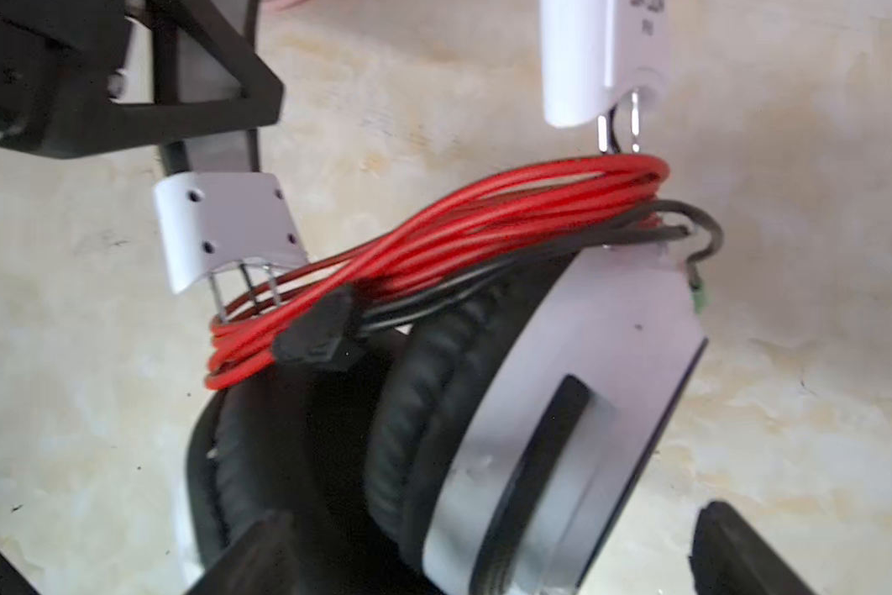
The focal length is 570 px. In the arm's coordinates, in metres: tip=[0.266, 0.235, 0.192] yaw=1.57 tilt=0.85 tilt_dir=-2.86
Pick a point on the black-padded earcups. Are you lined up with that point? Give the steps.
Black-padded earcups: pixel (494, 434)
Where the gripper would land if it went straight down: (504, 523)
Gap right in the picture ≈ 0.000 m
Gap up in the picture ≈ 0.015 m
Picture right, in the arm's axes = (cos(yaw), sin(yaw)) = (cos(1.57), sin(1.57)) = (0.001, 1.000)
Picture up, in the arm's axes = (-sin(yaw), cos(yaw)) = (-1.000, 0.001)
Move = gap right × picture right + gap up × picture up = 0.000 × (0.001, 1.000) + 0.015 × (-1.000, 0.001) = (-0.015, 0.000) m
Goal = tip + move = (0.266, 0.235) + (-0.015, 0.000) = (0.251, 0.235) m
Length of the move = √((-0.015)² + 0.000²) = 0.015 m
Lined up (within 0.02 m)? 0.015 < 0.02, so yes
